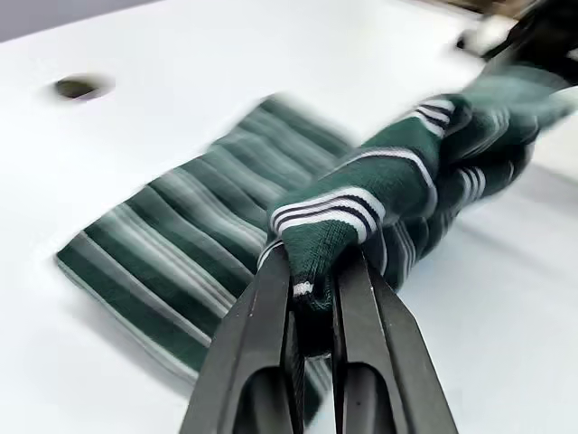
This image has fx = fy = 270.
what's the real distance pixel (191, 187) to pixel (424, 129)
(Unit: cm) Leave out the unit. 16.6
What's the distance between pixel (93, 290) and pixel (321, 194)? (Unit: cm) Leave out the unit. 15.5
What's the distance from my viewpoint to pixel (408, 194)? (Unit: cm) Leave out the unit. 9.0
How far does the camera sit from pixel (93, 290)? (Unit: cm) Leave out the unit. 16.1
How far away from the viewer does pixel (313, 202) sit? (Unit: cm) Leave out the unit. 8.4
